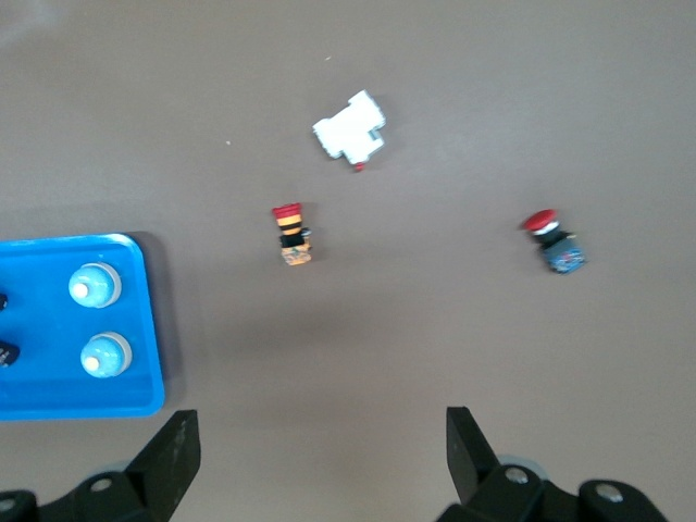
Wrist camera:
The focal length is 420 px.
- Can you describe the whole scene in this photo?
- Three small toy-like objects lie scattered on a plain grey surface: a white one, a striped one and one with a red top and blue lower part. On the left is a blue tray holding two light-blue rounded items with white tips and some small dark pieces. Black gripper fingers reach in from the bottom edge.
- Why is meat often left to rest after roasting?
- Resting lets the juices settle back through the meat so less runs out when it is cut.
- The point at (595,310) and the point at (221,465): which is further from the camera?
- the point at (221,465)
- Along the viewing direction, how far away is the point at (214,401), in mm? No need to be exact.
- 614mm
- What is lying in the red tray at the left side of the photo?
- The tray is blue, not red.
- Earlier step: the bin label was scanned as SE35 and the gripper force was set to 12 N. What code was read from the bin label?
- SE35
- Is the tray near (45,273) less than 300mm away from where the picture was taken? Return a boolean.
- false
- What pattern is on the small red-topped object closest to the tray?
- Yellow and black stripes
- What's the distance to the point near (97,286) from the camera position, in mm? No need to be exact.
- 562mm
